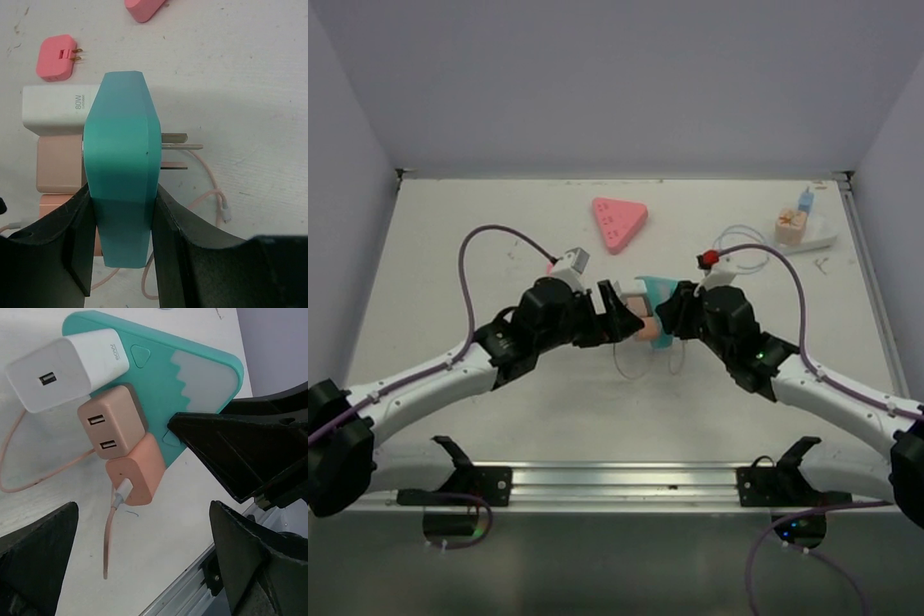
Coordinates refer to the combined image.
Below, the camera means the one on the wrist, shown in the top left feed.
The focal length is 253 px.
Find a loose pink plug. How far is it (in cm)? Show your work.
Location: (57, 56)
Endpoints: (54, 80), (64, 35)
Size in pixels = sqrt((64 - 54)^2 + (80 - 35)^2) = 46 px
True size: about 6.7 cm
Depth = focal length * true size / size in pixels = 253 * 6.7 / 46 = 36.9 cm
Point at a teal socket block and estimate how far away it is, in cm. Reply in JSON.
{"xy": [121, 160], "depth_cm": 10.0}
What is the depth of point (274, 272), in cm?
3.5
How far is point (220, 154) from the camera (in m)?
0.26
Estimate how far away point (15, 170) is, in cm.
36.4
